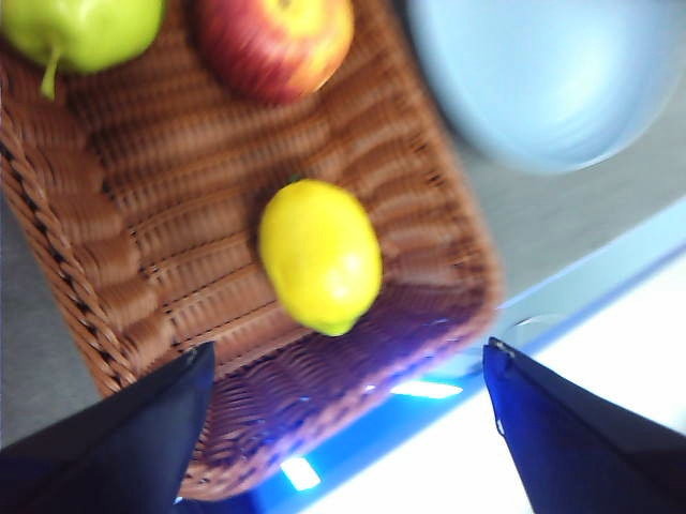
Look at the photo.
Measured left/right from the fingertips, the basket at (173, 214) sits 92 millimeters left.
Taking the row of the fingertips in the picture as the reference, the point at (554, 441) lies below it.
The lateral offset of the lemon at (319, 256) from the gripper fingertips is 14 millimeters left.
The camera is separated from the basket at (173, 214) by 253 millimeters.
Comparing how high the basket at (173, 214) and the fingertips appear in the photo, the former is higher.
